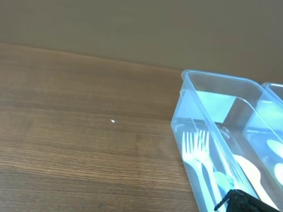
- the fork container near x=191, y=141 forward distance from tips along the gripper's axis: 8.5 inches
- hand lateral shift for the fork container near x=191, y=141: Right by 4.3 inches
